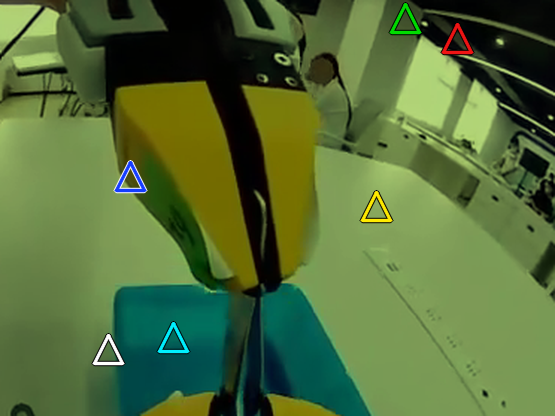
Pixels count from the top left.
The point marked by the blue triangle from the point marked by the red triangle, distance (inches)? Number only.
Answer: 217.7
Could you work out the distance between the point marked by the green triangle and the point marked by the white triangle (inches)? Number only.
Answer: 183.3
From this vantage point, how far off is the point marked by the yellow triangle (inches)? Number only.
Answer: 22.7
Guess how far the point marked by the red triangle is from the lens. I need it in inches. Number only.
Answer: 152.5
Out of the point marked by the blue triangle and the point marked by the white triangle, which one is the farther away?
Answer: point marked by the white triangle
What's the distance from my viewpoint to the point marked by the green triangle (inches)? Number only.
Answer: 136.5
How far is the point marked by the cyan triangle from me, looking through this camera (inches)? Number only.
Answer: 7.2
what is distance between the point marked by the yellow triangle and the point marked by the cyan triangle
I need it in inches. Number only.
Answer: 18.8
